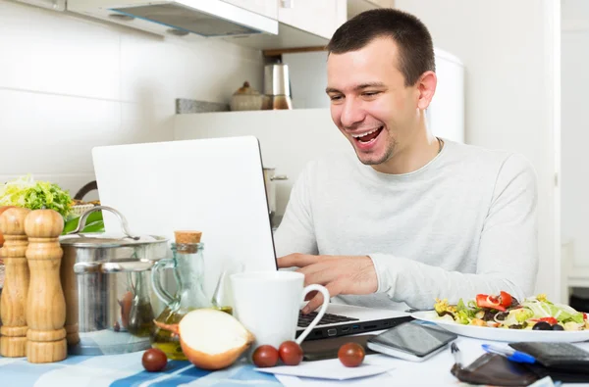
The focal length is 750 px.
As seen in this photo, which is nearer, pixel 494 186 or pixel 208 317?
pixel 208 317

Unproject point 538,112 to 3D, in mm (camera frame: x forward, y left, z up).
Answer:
(3582, -1170, 391)

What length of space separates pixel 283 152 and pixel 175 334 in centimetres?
185

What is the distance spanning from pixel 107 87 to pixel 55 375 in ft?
5.42

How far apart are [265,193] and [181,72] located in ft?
6.15

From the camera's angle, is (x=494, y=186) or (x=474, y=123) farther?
(x=474, y=123)

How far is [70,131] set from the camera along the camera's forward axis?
2.30 metres

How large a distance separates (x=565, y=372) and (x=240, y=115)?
6.89 feet

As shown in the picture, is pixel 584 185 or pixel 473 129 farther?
pixel 584 185

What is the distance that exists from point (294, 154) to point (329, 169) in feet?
2.87

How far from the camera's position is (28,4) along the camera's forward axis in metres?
2.12

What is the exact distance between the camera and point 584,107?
4941mm

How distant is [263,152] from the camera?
9.27ft

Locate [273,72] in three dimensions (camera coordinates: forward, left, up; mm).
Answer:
(3111, 88, 503)

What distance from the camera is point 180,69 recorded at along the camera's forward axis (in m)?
2.85

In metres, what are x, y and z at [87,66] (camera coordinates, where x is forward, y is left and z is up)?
(2.36, 0.65, 0.40)

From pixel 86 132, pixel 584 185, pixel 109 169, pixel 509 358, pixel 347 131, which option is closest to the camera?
pixel 509 358

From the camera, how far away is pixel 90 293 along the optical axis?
102 cm

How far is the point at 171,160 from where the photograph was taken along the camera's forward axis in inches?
45.5

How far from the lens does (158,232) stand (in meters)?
1.20

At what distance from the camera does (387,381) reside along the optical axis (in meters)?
0.88

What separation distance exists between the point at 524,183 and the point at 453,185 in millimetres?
161

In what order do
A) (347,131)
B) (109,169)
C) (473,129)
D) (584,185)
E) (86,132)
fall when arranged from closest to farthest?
(109,169)
(347,131)
(86,132)
(473,129)
(584,185)
